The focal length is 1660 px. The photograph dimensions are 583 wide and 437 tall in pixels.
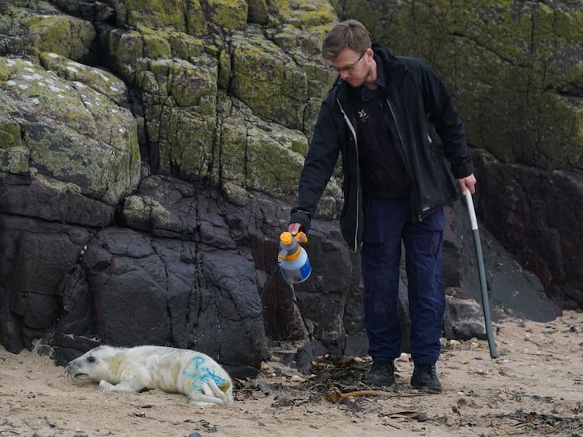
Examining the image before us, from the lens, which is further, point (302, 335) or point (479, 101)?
point (479, 101)

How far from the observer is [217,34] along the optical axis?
16.9 m

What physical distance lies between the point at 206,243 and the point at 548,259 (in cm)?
601

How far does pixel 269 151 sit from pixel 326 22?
2.85m

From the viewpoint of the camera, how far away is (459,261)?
712 inches

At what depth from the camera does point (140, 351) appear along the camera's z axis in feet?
41.0

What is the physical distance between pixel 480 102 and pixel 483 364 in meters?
5.44

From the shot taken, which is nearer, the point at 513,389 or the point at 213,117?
the point at 513,389

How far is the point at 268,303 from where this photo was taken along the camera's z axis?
15.1 meters

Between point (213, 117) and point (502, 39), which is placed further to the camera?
point (502, 39)

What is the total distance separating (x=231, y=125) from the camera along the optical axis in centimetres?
1599

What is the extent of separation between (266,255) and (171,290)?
1.69 metres

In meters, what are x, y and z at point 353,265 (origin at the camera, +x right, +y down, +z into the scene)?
(0.60, 0.45, 16.12)

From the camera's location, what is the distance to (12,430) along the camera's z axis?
9316mm

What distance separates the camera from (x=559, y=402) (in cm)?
1165

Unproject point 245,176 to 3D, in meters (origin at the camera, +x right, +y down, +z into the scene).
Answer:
(-0.44, -0.40, 15.79)

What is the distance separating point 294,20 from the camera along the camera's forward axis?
18.0 metres

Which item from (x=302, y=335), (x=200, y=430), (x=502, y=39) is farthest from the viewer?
(x=502, y=39)

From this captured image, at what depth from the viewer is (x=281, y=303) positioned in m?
15.2

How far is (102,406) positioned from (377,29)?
10252 mm

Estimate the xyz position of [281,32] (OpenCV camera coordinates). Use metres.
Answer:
(-0.11, -1.97, 17.59)

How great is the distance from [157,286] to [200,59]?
340cm

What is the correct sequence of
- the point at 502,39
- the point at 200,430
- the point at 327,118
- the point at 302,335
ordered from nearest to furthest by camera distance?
1. the point at 200,430
2. the point at 327,118
3. the point at 302,335
4. the point at 502,39
